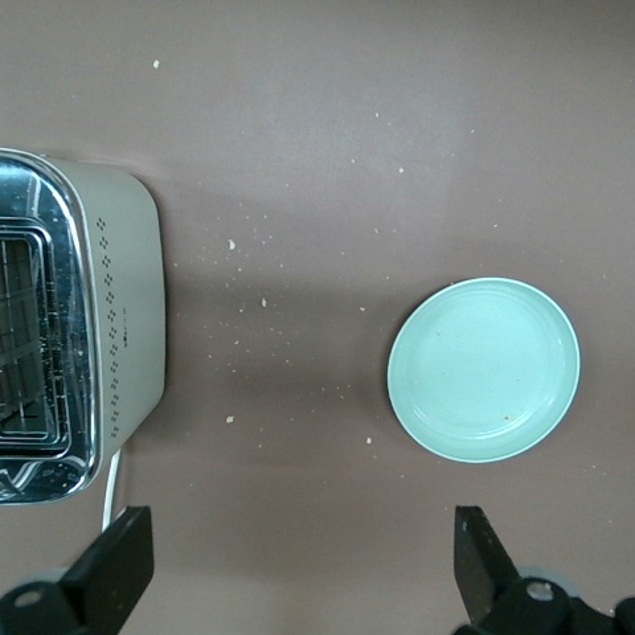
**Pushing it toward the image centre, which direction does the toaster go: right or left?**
right

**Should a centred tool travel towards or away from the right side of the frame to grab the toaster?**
away from

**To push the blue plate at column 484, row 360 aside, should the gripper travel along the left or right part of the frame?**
right

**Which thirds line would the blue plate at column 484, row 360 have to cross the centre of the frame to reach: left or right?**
left

